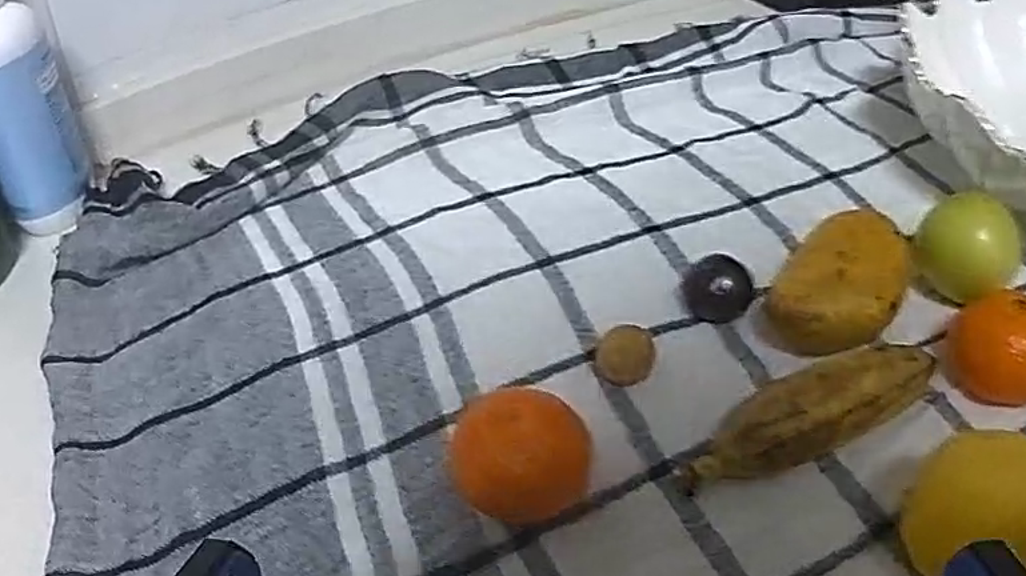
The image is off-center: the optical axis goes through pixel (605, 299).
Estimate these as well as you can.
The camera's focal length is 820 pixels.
Input: How many centimeters is the green apple from the camera along each axis? The axes are x forward, y right, z up; give signed x, y, z.
Output: (31.8, 15.4, 2.5)
Input: Please state where the banana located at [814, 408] is relative to the camera as three numbers (x, y, z) in centimeters, using axes x forward, y right, z up.
Output: (27.0, 7.2, -3.3)
Input: Where would the lemon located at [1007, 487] be in the camera's coordinate system (x forward, y right, z up)? Give x, y, z in centimeters.
Output: (21.3, 11.8, -5.1)
